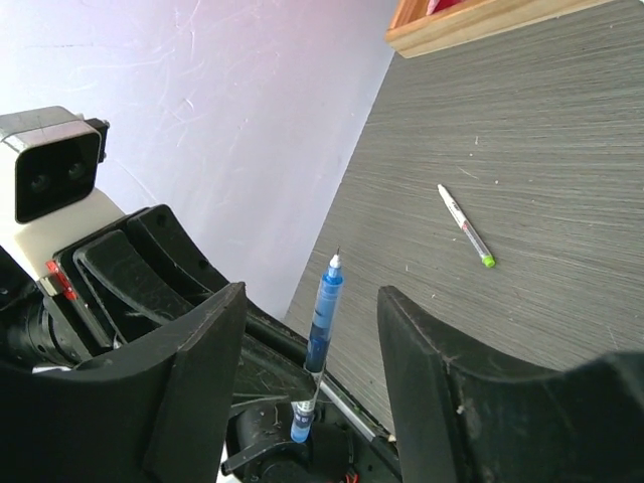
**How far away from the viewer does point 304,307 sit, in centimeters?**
~62.8 cm

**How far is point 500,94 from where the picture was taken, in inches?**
~17.3 in

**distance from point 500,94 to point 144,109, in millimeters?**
~464 mm

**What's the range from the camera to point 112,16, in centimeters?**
~50.9 cm

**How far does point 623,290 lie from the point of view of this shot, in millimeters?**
~288 mm

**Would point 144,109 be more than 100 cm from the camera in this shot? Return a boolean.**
false

